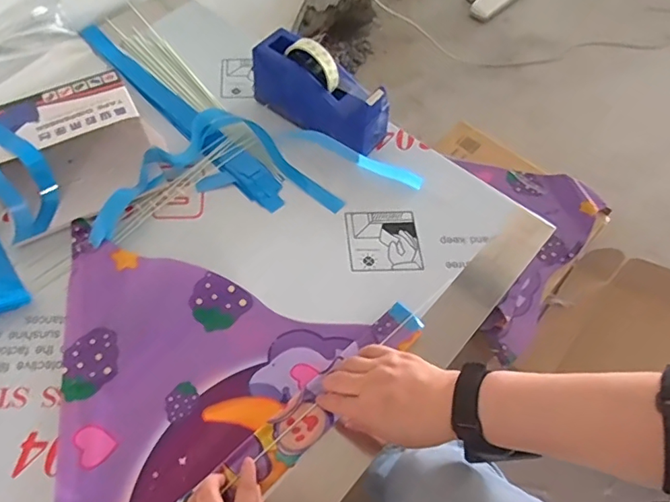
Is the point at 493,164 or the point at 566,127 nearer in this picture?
the point at 493,164

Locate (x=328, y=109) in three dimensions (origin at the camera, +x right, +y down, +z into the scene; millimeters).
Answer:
(-10, -191, 693)

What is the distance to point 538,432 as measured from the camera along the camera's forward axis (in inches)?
16.55

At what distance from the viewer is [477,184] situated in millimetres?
724

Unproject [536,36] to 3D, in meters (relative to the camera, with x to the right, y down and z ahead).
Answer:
(0.591, -0.632, 1.540)

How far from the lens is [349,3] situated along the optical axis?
149.5 centimetres

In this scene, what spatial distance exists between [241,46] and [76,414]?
0.65 m

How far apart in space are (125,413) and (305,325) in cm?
21.7

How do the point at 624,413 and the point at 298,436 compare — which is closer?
the point at 624,413

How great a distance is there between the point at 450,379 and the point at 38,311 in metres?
0.47

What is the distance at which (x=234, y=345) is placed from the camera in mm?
591

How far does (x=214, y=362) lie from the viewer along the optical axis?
1.900 ft

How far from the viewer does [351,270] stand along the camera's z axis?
644 mm

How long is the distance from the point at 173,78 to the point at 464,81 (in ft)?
2.81

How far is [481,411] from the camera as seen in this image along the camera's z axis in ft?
1.46

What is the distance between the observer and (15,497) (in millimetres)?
496

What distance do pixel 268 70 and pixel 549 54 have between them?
1.16 metres

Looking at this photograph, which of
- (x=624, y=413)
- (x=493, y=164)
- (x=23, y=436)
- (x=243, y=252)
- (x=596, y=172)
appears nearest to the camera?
(x=624, y=413)

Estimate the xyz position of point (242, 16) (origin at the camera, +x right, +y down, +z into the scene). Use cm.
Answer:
(-20.4, -51.6, 112.3)

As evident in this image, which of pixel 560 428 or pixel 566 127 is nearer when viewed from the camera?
pixel 560 428

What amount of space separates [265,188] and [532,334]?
568mm

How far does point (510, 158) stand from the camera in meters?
1.15

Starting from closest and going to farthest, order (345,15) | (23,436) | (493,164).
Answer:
(23,436) → (493,164) → (345,15)
